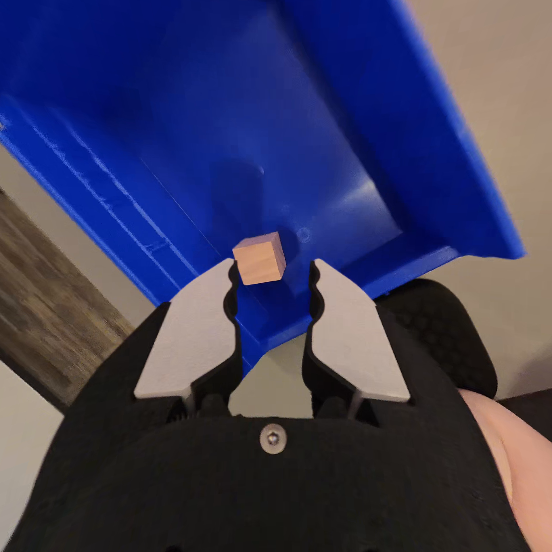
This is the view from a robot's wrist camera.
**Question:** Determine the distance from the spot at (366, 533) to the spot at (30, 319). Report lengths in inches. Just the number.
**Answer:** 88.1

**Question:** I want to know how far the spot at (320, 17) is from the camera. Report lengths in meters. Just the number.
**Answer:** 0.146

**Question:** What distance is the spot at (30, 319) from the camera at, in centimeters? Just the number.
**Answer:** 153.8

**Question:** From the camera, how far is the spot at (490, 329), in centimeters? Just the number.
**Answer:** 24.2

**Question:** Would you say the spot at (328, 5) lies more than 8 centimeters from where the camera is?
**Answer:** yes

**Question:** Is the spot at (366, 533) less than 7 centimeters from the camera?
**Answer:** yes

